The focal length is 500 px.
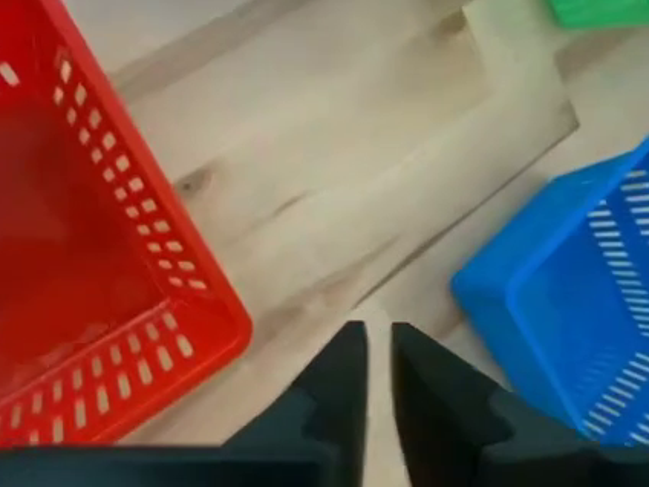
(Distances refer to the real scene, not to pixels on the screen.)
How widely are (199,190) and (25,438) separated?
103 millimetres

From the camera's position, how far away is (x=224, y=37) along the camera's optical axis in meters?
0.195

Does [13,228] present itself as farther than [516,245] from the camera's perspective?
No

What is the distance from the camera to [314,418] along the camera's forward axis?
0.063m

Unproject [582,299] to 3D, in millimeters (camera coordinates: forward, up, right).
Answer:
(285, -33, 151)

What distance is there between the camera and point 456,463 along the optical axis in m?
0.064

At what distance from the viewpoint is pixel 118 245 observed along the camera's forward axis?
18.7 centimetres

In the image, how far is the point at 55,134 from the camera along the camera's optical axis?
0.176 m

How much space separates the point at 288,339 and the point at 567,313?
169mm

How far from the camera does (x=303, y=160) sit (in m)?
0.212

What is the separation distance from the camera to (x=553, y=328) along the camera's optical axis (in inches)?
10.94

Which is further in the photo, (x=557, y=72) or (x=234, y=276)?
(x=557, y=72)

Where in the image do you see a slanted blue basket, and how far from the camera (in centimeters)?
(622, 305), 29.7 centimeters

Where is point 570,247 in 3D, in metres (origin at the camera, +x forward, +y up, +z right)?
(0.277, -0.002, 0.139)

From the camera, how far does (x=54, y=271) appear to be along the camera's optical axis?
0.587 feet

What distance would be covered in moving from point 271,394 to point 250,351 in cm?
2.3

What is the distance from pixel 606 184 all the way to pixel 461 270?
75 millimetres

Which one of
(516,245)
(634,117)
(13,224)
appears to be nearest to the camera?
(13,224)
